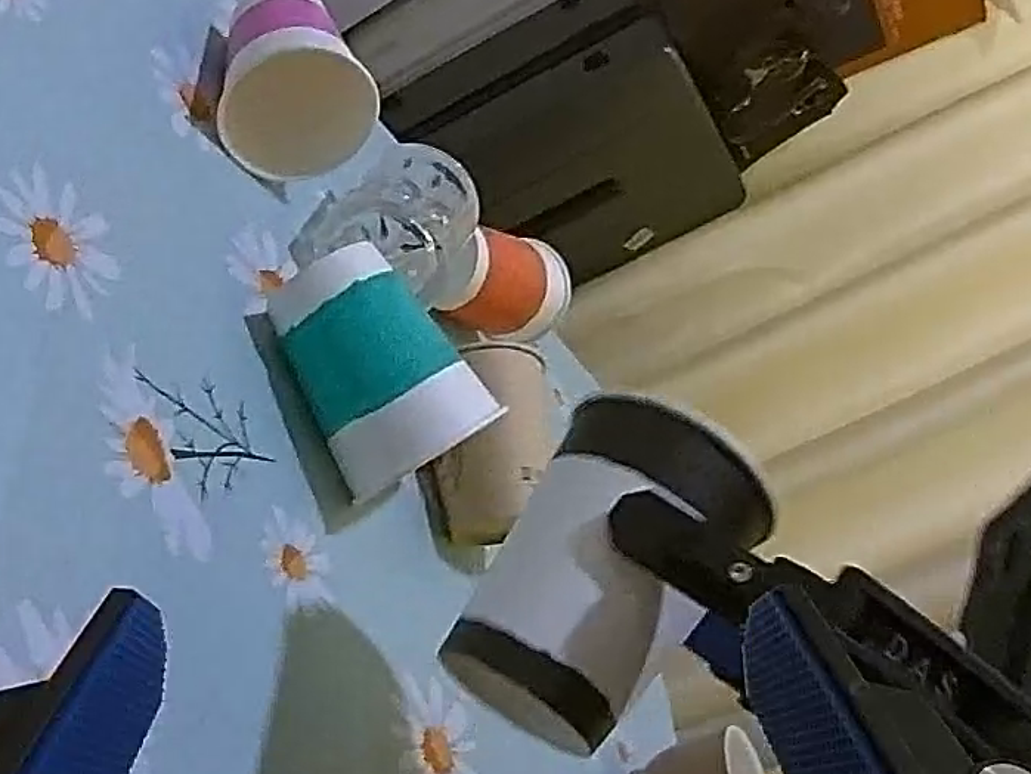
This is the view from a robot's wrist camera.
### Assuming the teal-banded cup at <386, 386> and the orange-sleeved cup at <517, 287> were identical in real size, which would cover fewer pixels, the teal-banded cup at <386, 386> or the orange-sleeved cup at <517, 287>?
the orange-sleeved cup

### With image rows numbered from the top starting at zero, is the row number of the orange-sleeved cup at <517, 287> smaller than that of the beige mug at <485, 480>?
yes

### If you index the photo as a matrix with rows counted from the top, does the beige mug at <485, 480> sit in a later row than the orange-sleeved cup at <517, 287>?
yes

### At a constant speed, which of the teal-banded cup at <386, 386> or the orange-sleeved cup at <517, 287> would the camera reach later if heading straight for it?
the orange-sleeved cup

